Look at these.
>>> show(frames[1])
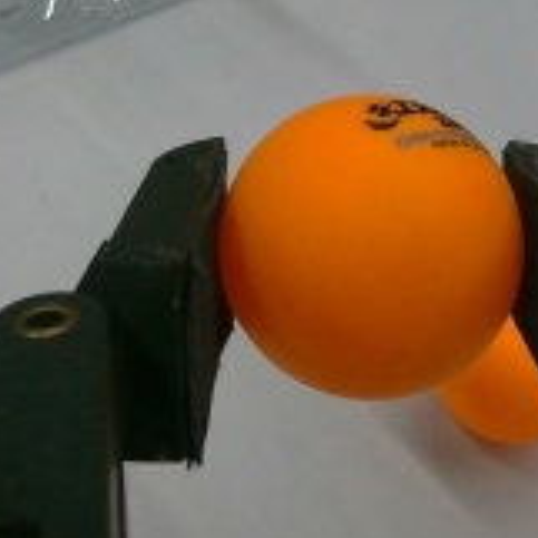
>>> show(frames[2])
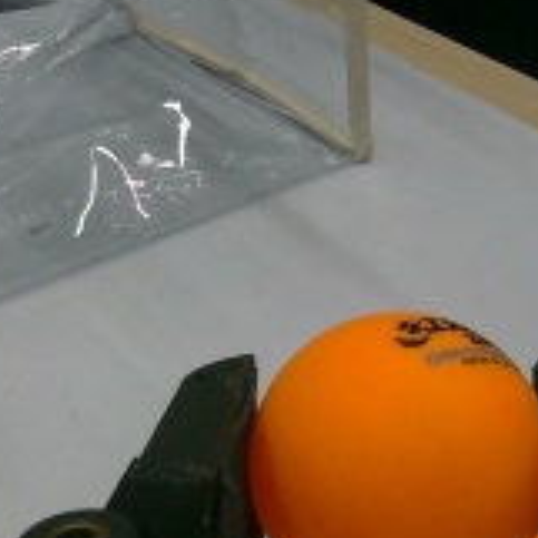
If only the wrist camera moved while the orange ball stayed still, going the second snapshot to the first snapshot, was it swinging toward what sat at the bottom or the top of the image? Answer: the bottom
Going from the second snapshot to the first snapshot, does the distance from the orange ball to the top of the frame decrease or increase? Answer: decrease
